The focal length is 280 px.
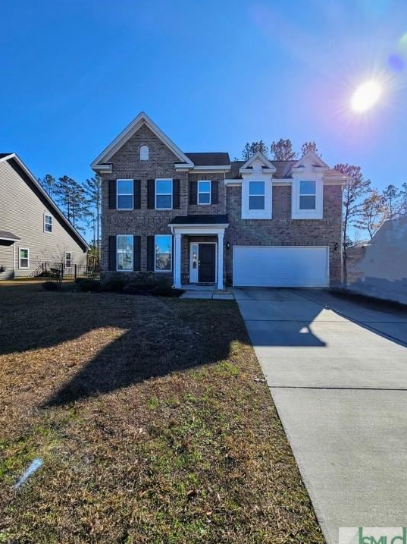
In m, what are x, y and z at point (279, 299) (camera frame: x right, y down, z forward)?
(2.85, 1.02, 10.45)

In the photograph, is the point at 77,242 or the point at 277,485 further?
the point at 77,242

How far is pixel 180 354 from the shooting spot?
170 inches

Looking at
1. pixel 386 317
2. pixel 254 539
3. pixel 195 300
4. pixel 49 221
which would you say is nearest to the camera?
pixel 254 539

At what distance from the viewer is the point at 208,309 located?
793 cm

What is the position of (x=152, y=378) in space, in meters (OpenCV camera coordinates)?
(-0.63, 1.32, 3.46)

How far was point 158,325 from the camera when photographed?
6085 mm

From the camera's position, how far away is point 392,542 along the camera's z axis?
1568 millimetres

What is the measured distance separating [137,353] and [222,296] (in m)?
6.76

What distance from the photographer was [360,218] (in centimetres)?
2872

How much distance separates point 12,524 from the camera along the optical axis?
159 centimetres

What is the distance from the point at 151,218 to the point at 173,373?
39.3ft

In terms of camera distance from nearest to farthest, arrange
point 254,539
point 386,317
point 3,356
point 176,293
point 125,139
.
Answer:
point 254,539
point 3,356
point 386,317
point 176,293
point 125,139

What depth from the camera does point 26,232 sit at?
68.8ft

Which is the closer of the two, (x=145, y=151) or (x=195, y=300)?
(x=195, y=300)

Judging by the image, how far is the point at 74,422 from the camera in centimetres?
257

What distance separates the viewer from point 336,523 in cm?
163

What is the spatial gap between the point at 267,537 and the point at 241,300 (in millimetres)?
8408

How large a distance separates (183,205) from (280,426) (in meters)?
13.0

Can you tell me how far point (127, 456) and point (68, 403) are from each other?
1.14 m

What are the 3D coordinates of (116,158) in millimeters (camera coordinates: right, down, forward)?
(-4567, -5975, 14734)

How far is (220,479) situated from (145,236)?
13550 mm

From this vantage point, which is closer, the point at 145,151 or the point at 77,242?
the point at 145,151
